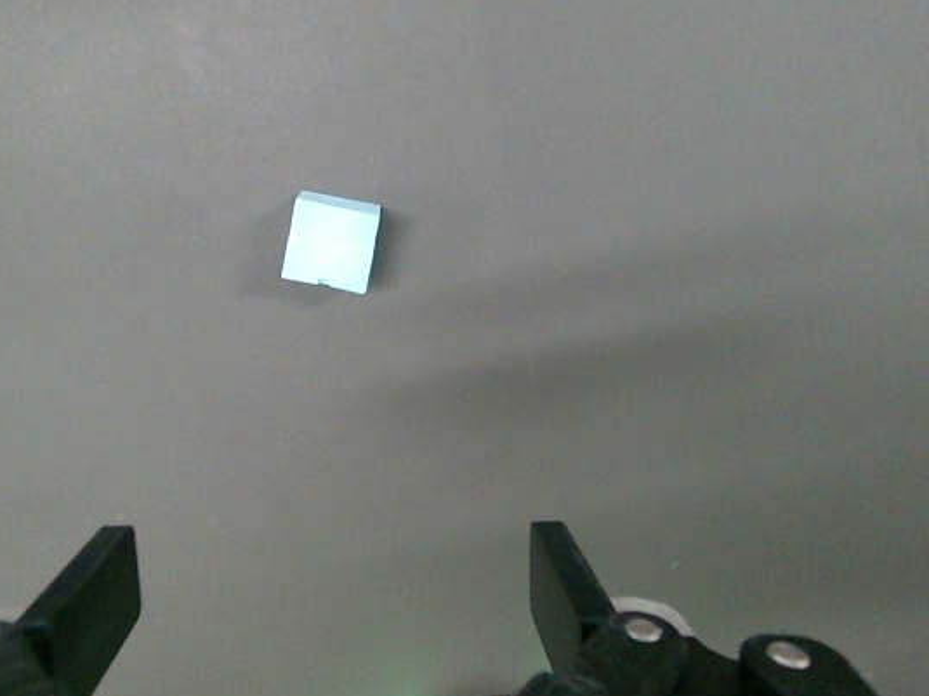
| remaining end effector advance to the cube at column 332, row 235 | 32.0 centimetres. |
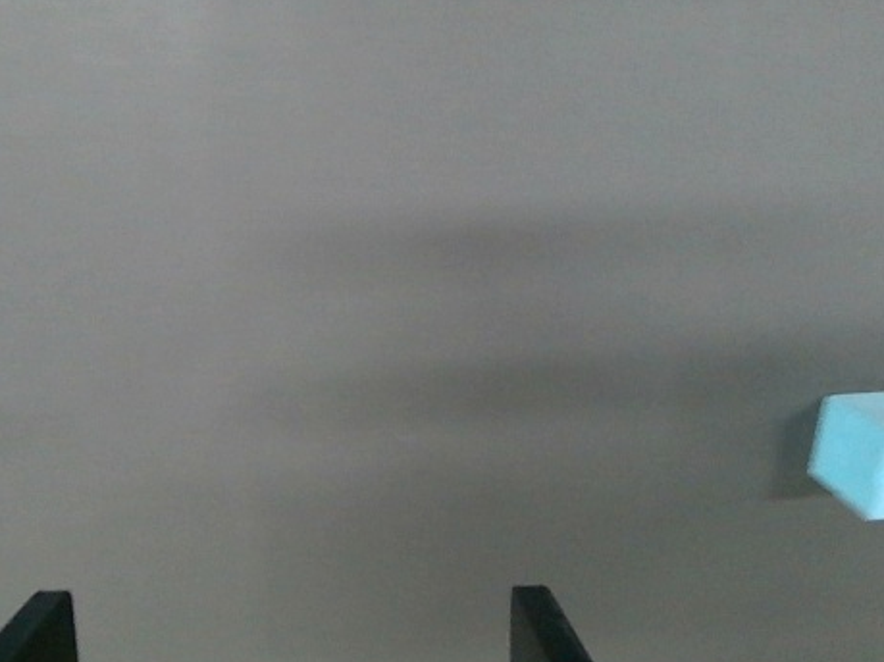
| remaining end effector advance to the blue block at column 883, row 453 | 27.5 centimetres. |
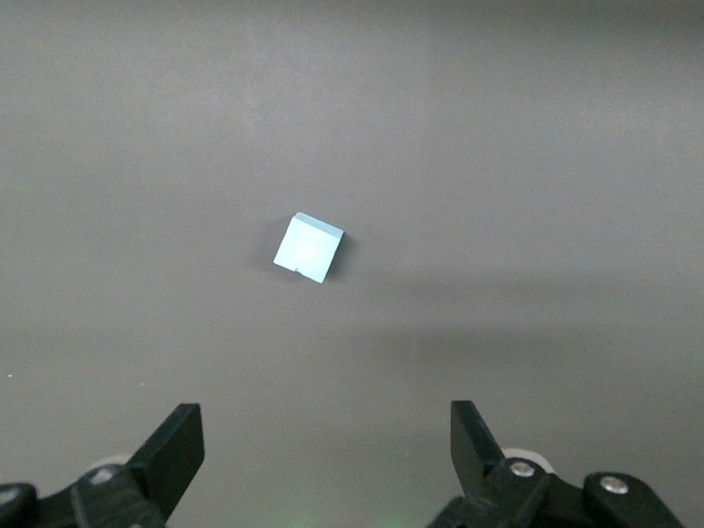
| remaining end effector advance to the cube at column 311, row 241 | 33.1 centimetres. |
